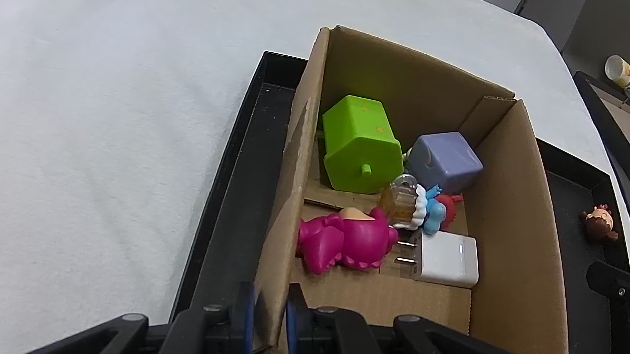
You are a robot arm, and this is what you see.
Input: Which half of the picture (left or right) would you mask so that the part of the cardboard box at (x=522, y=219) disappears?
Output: right
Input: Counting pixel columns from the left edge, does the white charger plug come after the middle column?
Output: yes
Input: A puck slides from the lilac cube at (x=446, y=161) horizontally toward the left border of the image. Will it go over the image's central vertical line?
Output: yes
